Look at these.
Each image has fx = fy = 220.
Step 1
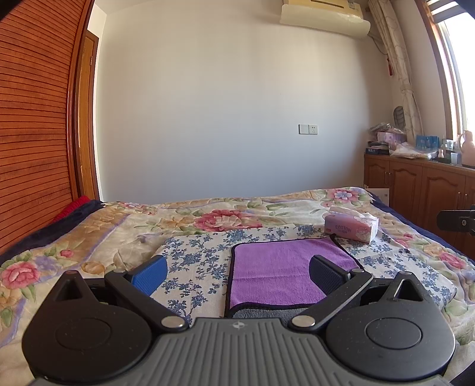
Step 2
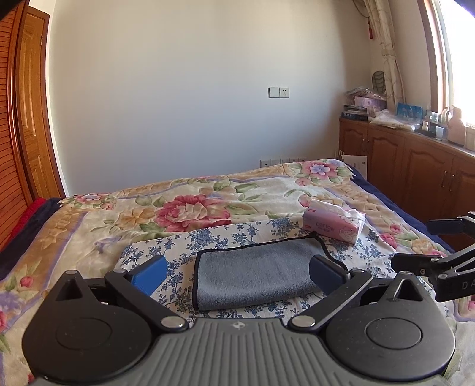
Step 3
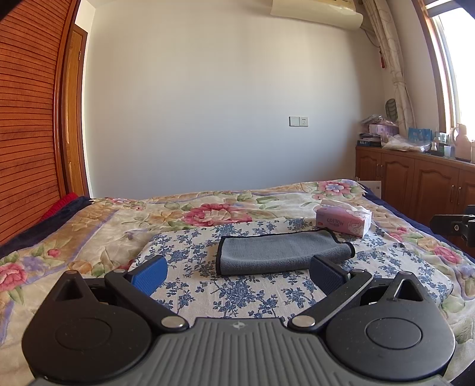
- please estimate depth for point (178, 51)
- about 146.7 cm
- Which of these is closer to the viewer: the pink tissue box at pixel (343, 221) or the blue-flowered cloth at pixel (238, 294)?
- the blue-flowered cloth
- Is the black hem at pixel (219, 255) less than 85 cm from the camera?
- yes
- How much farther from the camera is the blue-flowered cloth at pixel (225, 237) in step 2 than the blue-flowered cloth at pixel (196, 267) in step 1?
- 8.6 cm
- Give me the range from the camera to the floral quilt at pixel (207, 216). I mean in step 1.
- about 91.2 cm
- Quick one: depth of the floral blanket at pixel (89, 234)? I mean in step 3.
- about 59.8 cm
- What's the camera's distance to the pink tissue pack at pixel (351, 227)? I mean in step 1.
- about 56.5 cm
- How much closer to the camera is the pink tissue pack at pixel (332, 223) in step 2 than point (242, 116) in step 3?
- 117.3 cm
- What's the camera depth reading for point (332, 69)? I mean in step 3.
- about 160.4 cm
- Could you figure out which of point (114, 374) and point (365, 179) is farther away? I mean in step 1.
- point (365, 179)
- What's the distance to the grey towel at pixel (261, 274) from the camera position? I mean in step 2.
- about 42.2 cm
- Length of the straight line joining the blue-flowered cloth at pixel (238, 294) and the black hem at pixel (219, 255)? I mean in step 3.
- about 11.0 cm
